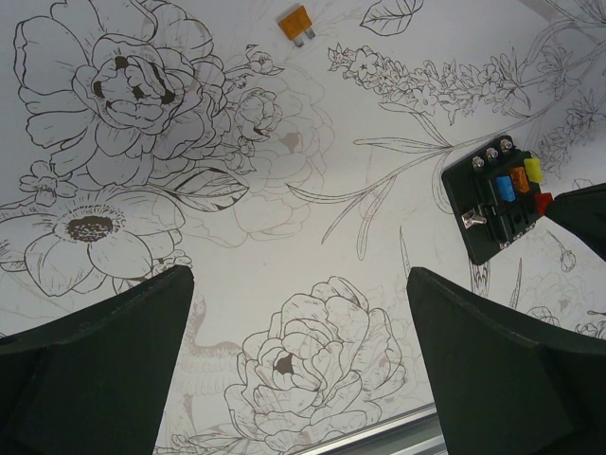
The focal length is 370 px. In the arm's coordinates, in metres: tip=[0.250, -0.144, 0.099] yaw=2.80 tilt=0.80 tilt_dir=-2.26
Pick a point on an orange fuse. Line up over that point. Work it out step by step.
Orange fuse: pixel (295, 24)
Where the gripper would land: (244, 237)
Offset right in the picture ≈ 0.034 m
Offset up in the picture ≈ 0.132 m
Picture right, in the arm's axes = (cos(yaw), sin(yaw)) = (cos(2.80), sin(2.80)) = (-0.942, 0.335)
Picture up, in the arm's axes = (-sin(yaw), cos(yaw)) = (-0.335, -0.942)
Move = offset right · picture right + offset up · picture up = 0.034 · (-0.942, 0.335) + 0.132 · (-0.335, -0.942) = (-0.076, -0.113) m
Goal = tip + move = (0.250, -0.144) + (-0.076, -0.113) = (0.174, -0.257) m
Distance to move = √((-0.076)² + (-0.113)²) = 0.136 m
Lined up before moving (within 0.02 m)? 0.136 ≥ 0.02, so no
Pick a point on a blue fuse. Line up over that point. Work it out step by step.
Blue fuse: pixel (504, 182)
Where the gripper would land: (244, 237)
Offset right in the picture ≈ 0.186 m
Offset up in the picture ≈ 0.034 m
Picture right, in the arm's axes = (cos(yaw), sin(yaw)) = (cos(2.80), sin(2.80)) = (-0.942, 0.335)
Picture up, in the arm's axes = (-sin(yaw), cos(yaw)) = (-0.335, -0.942)
Move = offset right · picture right + offset up · picture up = 0.186 · (-0.942, 0.335) + 0.034 · (-0.335, -0.942) = (-0.187, 0.030) m
Goal = tip + move = (0.250, -0.144) + (-0.187, 0.030) = (0.063, -0.114) m
Distance to move = √((-0.187)² + 0.030²) = 0.189 m
Lined up before moving (within 0.02 m)? 0.189 ≥ 0.02, so no
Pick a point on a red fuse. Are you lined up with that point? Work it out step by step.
Red fuse: pixel (543, 199)
Where the gripper would land: (244, 237)
Offset right in the picture ≈ 0.230 m
Offset up in the picture ≈ 0.020 m
Picture right, in the arm's axes = (cos(yaw), sin(yaw)) = (cos(2.80), sin(2.80)) = (-0.942, 0.335)
Picture up, in the arm's axes = (-sin(yaw), cos(yaw)) = (-0.335, -0.942)
Move = offset right · picture right + offset up · picture up = 0.230 · (-0.942, 0.335) + 0.020 · (-0.335, -0.942) = (-0.223, 0.058) m
Goal = tip + move = (0.250, -0.144) + (-0.223, 0.058) = (0.027, -0.086) m
Distance to move = √((-0.223)² + 0.058²) = 0.230 m
Lined up (within 0.02 m)? 0.230 ≥ 0.02, so no
